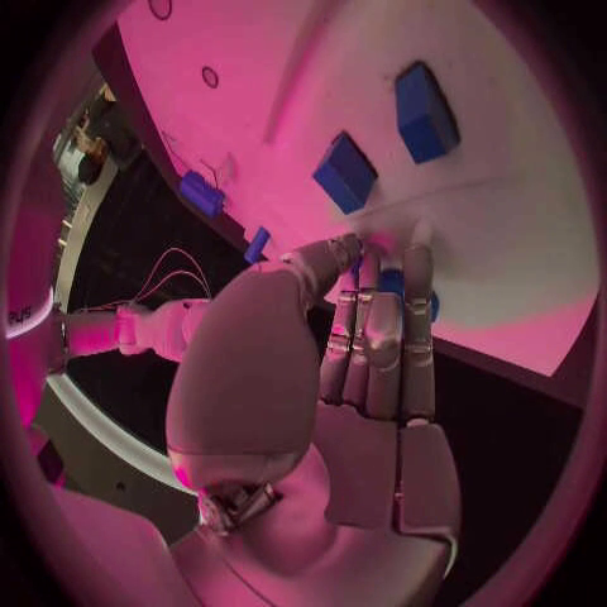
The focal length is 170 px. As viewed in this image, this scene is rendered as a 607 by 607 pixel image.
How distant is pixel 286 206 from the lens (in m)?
0.137

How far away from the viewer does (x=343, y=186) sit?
58mm

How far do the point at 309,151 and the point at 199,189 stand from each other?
0.605 feet

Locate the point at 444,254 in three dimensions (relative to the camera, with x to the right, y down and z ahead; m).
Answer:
(0.071, -0.020, 0.071)

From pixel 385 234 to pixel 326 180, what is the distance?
4.9cm

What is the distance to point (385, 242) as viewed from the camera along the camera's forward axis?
96 mm

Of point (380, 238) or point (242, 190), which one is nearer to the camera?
point (380, 238)

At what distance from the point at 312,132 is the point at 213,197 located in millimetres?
186

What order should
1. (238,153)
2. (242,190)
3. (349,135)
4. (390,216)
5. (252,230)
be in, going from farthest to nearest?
(252,230) → (242,190) → (238,153) → (390,216) → (349,135)

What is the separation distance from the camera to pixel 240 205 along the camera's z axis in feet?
0.656

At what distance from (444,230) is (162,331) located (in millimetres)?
405

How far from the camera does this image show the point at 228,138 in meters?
0.096

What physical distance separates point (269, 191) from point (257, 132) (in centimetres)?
5.3

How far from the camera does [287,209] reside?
13.9 cm

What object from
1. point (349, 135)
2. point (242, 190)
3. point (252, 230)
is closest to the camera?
point (349, 135)

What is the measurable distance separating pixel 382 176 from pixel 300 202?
7.1cm

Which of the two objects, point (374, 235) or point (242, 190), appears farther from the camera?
point (242, 190)

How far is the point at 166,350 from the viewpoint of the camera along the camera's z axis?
0.859ft

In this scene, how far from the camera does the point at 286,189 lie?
0.377 feet

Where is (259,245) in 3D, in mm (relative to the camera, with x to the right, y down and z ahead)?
(-53, -52, 193)

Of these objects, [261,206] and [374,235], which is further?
[261,206]

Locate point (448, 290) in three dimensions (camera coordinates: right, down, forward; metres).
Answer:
(0.090, -0.006, 0.087)

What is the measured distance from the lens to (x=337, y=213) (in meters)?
0.104
